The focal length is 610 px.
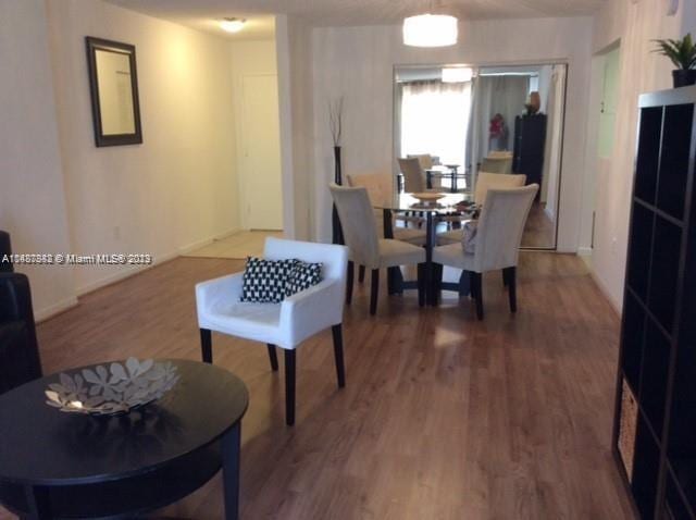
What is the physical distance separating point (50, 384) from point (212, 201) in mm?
5202

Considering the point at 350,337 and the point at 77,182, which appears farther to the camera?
the point at 77,182

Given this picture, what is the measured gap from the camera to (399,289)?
15.9 feet

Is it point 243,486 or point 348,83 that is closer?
point 243,486

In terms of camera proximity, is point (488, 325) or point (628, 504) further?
point (488, 325)

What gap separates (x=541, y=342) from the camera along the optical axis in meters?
3.80

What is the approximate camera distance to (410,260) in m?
4.41

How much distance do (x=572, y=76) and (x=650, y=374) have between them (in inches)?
180

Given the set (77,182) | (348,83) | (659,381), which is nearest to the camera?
(659,381)

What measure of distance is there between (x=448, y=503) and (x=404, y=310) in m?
2.32

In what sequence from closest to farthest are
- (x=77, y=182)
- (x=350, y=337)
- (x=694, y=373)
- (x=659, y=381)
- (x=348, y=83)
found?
1. (x=694, y=373)
2. (x=659, y=381)
3. (x=350, y=337)
4. (x=77, y=182)
5. (x=348, y=83)

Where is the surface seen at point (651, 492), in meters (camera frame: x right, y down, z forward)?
(1.02, 0.78, 2.04)

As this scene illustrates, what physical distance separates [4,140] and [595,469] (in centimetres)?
383

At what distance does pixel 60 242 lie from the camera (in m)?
4.45

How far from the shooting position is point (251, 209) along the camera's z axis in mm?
7859

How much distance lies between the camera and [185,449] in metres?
1.73

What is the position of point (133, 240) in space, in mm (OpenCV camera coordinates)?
(-1986, -176, 5652)

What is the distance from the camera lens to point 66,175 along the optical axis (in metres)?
4.76

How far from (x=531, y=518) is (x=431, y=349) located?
5.34 feet

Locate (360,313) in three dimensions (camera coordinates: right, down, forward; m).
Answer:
(0.09, 0.39, 4.41)

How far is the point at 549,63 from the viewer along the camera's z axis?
603cm

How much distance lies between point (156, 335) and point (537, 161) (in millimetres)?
4498

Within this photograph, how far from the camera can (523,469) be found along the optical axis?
7.93ft
